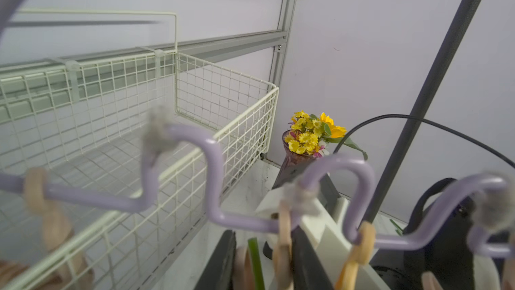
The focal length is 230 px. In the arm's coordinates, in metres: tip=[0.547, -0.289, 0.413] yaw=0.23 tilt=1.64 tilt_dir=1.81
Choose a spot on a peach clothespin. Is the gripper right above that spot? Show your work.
Peach clothespin: at (284, 250)
Going straight down, the gripper lands at: (265, 242)
Error right in the image ≈ 0.006 m
Error up in the image ≈ -0.009 m
Image right, in the arm's axes = (cos(yaw), sin(yaw)) = (cos(0.23), sin(0.23)) = (0.974, 0.228)
Image up, in the arm's axes = (-sin(yaw), cos(yaw)) = (-0.228, 0.974)
Move = error right × image right + error up × image up = 0.006 × (0.974, 0.228) + (-0.009) × (-0.228, 0.974) = (0.008, -0.007) m
Goal = tip + move = (0.547, -0.289) + (0.008, -0.007) = (0.555, -0.296) m
Length of the move = √(0.008² + (-0.007)²) = 0.011 m
Lined up (within 0.02 m)? 0.011 < 0.02, so yes
